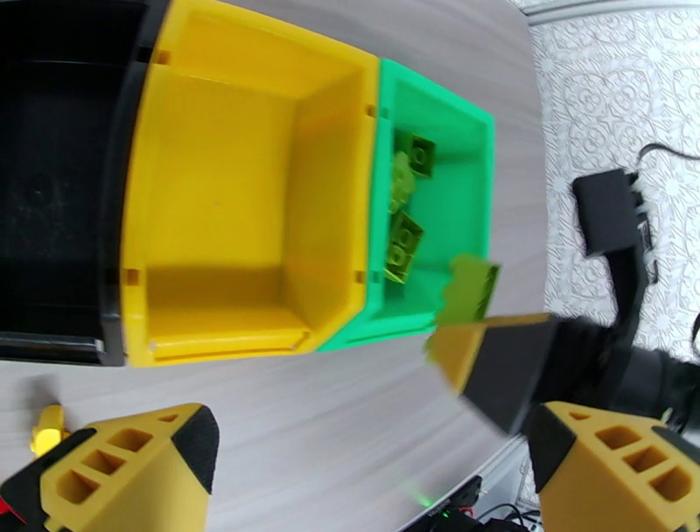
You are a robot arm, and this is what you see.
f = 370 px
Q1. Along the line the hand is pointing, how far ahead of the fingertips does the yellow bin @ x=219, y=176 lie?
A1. 6.0 inches

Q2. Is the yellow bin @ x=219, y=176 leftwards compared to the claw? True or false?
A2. True

